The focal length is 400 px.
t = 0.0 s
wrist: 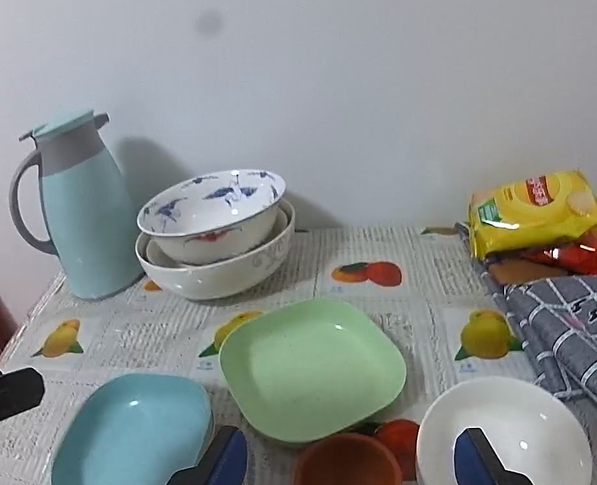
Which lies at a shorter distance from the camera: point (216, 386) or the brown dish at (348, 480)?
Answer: The brown dish at (348, 480)
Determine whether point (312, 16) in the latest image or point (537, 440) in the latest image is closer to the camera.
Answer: Point (537, 440) in the latest image
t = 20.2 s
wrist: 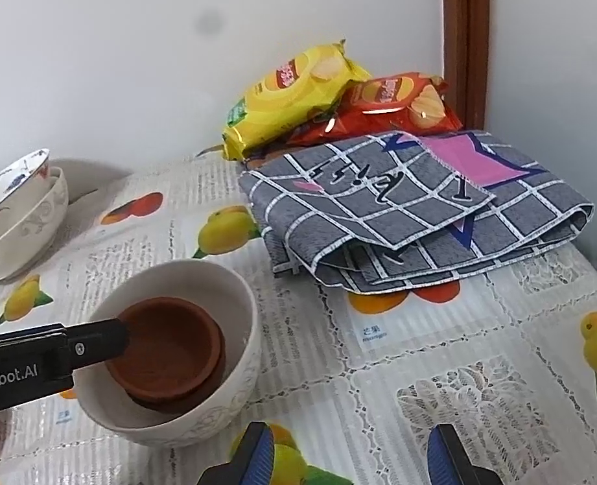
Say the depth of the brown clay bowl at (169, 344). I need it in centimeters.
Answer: 22.2 cm
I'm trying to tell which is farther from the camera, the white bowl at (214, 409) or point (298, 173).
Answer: Point (298, 173)
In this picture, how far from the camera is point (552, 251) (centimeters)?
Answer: 28.4 cm
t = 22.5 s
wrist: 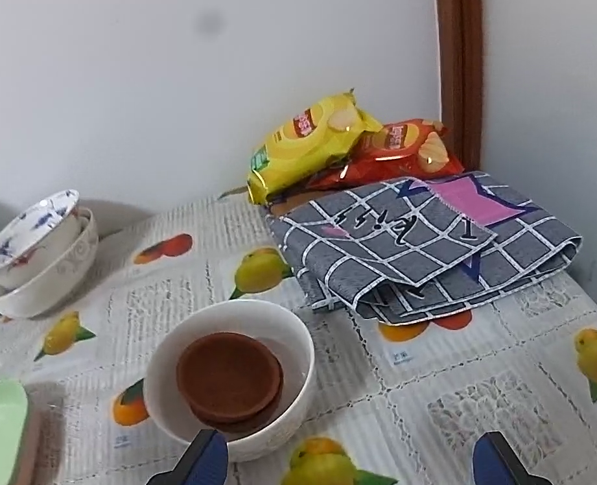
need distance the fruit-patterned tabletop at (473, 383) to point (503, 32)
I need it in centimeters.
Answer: 50.8 cm
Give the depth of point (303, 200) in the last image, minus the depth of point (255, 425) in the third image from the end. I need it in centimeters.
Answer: 23.1 cm
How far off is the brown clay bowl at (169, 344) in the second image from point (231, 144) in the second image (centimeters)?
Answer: 29.4 cm
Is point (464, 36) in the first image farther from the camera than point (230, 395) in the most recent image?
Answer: Yes
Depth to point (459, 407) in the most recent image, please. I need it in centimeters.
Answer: 24.8 cm
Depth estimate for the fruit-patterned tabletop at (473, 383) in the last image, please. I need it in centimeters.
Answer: 26.1 cm
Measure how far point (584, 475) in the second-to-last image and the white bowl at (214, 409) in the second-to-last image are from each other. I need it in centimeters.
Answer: 20.5 cm
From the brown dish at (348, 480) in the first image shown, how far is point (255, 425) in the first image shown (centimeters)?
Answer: 8.5 cm
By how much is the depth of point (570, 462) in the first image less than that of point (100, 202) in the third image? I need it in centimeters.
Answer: 39.4 cm
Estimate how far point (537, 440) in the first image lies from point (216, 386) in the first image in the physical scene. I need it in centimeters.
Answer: 27.2 cm
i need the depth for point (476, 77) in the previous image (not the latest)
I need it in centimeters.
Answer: 54.6 cm
